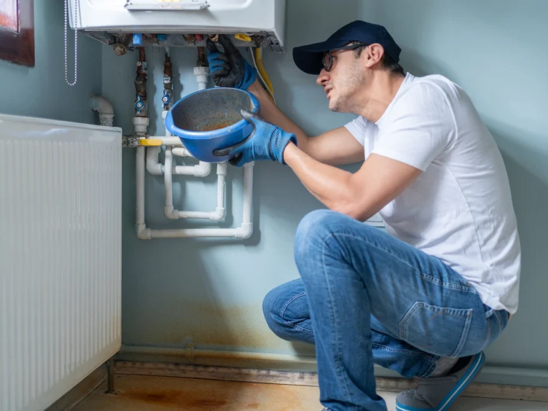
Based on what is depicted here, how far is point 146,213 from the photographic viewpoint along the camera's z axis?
1.71 m

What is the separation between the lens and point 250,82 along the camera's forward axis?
5.03 ft

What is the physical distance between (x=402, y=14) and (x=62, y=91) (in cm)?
101

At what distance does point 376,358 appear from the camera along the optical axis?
143 centimetres

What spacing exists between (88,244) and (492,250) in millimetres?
984

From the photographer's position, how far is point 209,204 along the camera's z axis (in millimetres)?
1681

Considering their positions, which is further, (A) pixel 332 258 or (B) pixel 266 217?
(B) pixel 266 217

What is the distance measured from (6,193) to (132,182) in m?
0.71

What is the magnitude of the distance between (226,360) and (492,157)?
1.03 meters

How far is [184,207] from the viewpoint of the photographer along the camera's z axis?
1.69 meters

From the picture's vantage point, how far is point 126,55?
5.43ft

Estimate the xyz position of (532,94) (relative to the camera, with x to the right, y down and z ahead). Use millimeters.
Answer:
(761, -328, 1527)

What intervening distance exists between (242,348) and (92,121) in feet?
2.87

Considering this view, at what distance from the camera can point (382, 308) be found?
1.17 metres

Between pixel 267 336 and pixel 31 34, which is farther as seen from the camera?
pixel 267 336

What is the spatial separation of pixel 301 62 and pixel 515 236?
746 mm

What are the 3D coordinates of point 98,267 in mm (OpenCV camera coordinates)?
(-461, 163, 1376)

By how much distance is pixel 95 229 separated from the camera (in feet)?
4.42

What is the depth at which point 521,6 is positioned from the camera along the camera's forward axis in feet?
4.93

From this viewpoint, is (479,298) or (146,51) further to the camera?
(146,51)

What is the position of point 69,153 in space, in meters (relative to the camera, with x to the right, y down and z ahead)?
(-0.47, -0.12, 1.21)
